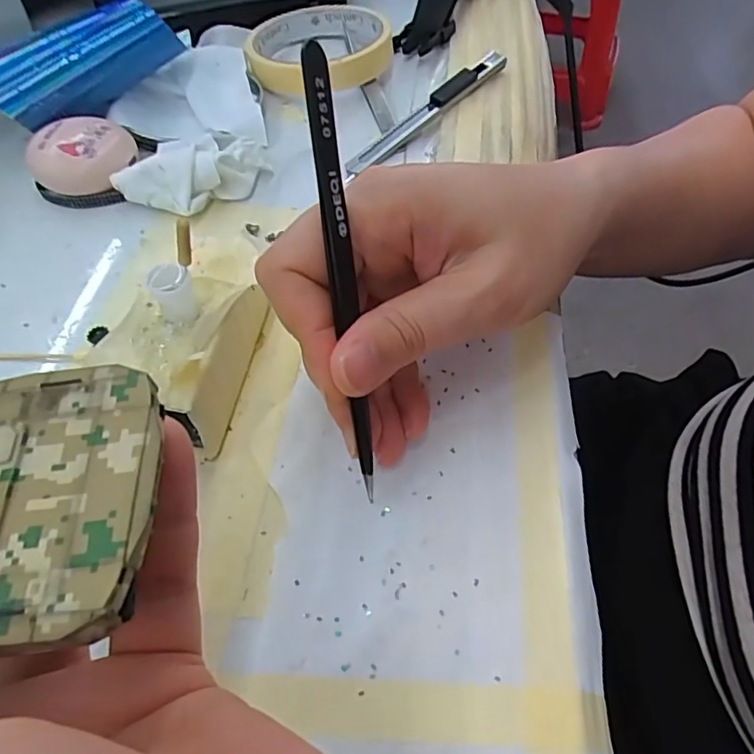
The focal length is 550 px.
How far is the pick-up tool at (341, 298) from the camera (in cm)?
16.5
